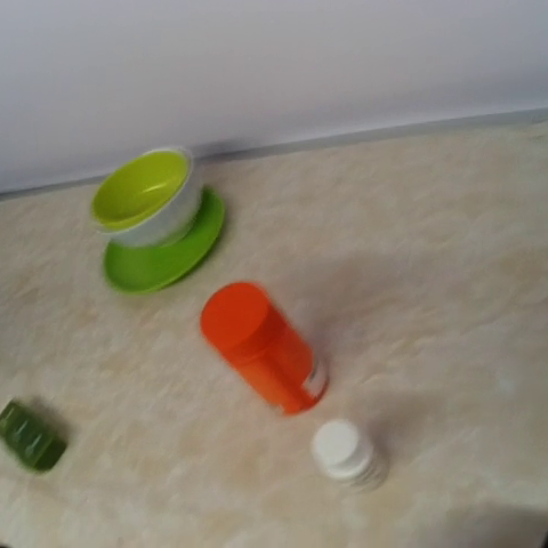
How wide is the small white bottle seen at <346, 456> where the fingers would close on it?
3.4 centimeters
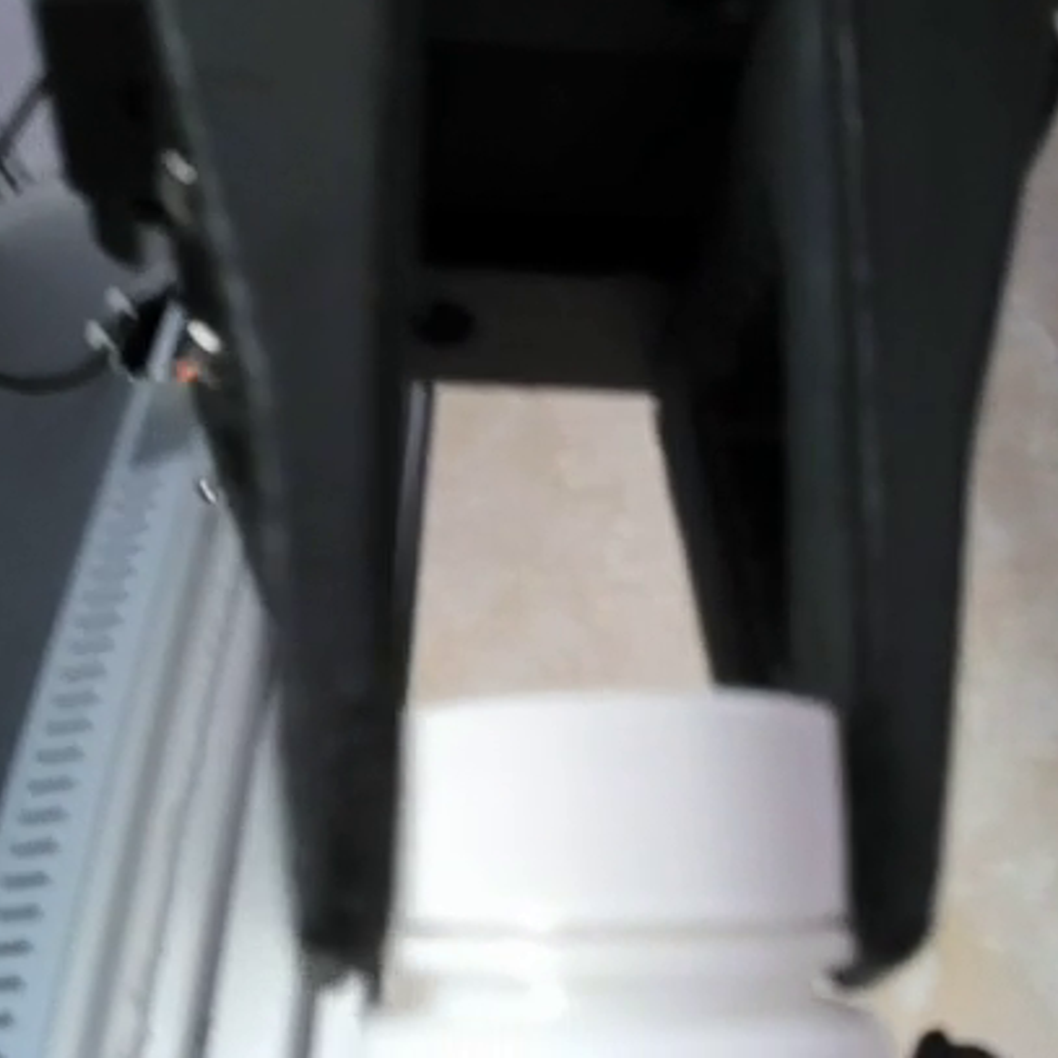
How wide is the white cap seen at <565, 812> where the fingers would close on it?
1.3 centimeters
